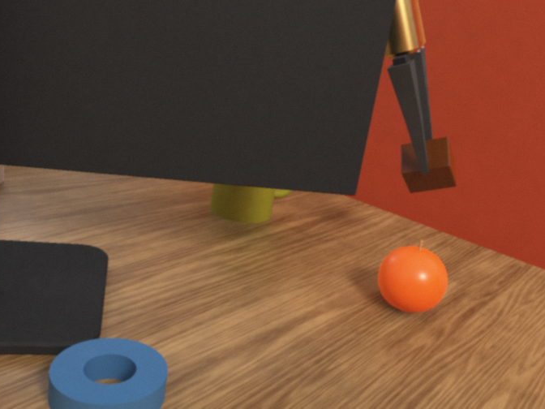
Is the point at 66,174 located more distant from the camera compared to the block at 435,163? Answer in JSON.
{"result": true}

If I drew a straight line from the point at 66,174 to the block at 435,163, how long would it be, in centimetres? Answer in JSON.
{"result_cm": 46.8}

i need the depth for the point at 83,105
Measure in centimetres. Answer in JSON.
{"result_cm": 44.5}

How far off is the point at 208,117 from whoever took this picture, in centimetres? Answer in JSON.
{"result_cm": 46.6}

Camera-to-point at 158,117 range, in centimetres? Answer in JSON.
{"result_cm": 45.9}

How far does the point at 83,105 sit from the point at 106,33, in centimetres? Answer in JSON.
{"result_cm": 5.5}

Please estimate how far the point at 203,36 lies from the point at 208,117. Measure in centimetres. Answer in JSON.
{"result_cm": 6.0}

